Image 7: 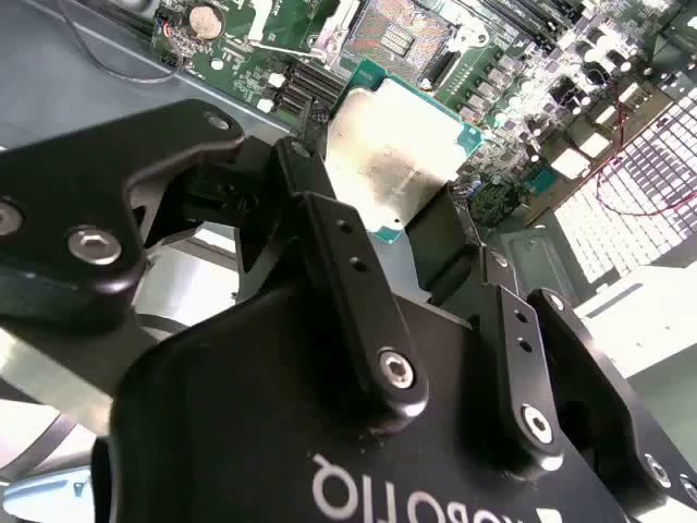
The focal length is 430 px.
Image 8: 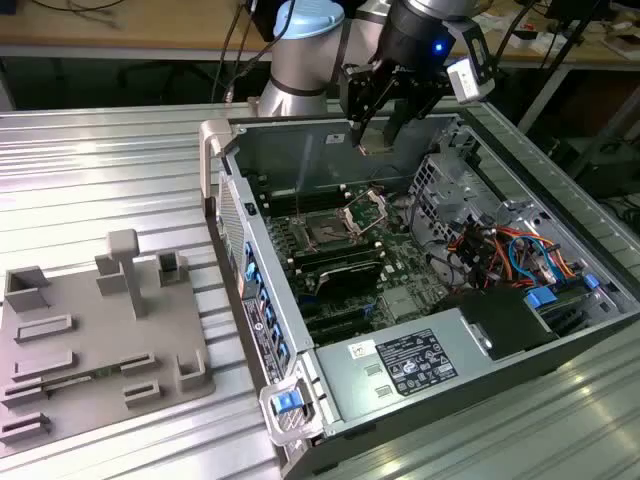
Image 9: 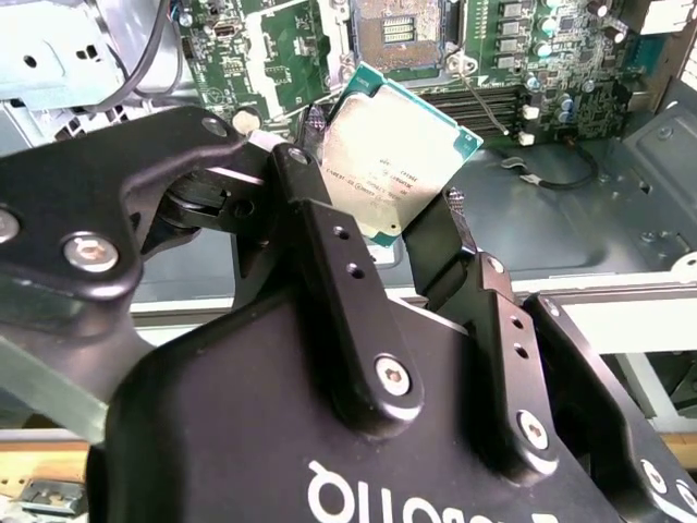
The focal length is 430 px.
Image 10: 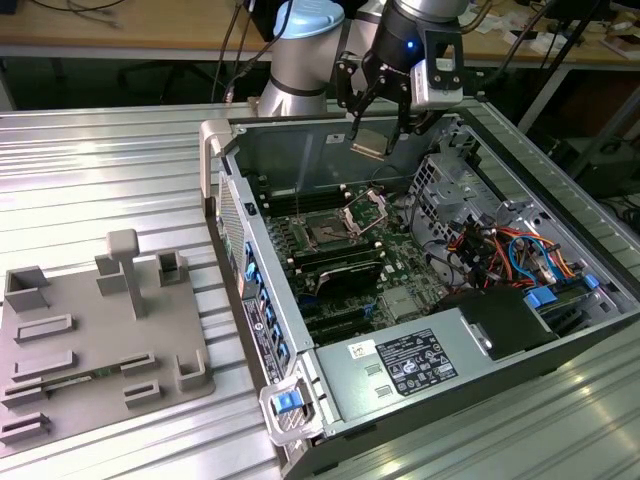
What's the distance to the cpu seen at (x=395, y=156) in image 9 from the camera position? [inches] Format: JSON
{"answer_in": 5.6}
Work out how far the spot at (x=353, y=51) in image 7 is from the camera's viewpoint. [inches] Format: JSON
{"answer_in": 11.2}
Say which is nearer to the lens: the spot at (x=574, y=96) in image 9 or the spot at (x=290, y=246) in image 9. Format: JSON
{"answer": "spot at (x=290, y=246) in image 9"}
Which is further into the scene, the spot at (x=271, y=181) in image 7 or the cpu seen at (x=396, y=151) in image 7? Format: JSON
{"answer": "cpu seen at (x=396, y=151) in image 7"}
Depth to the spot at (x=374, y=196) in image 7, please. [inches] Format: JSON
{"answer_in": 6.1}
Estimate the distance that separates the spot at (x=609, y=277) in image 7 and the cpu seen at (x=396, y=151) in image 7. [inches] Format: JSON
{"answer_in": 7.5}
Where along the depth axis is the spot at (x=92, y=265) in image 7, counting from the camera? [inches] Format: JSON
{"answer_in": 2.5}
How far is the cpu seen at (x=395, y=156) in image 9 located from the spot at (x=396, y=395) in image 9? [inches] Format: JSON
{"answer_in": 3.7}
